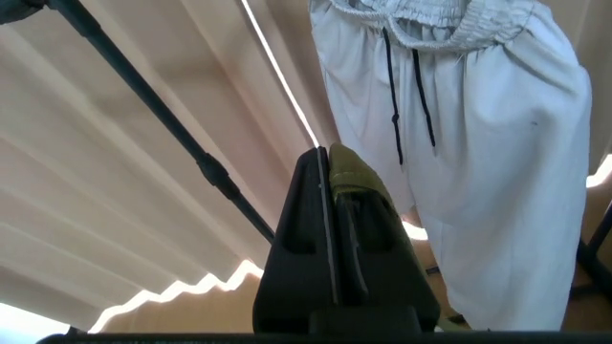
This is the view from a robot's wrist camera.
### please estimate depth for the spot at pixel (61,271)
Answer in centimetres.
Its depth is about 115.6 cm.

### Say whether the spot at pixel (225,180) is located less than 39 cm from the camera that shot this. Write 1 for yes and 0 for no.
0

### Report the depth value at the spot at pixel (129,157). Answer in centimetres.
Close to 76.6 cm.

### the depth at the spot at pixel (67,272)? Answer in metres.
It's roughly 1.165 m from the lens.

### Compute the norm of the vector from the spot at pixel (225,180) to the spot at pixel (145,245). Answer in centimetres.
Roughly 73.7 cm in a straight line.

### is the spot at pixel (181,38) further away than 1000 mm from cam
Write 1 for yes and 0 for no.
0

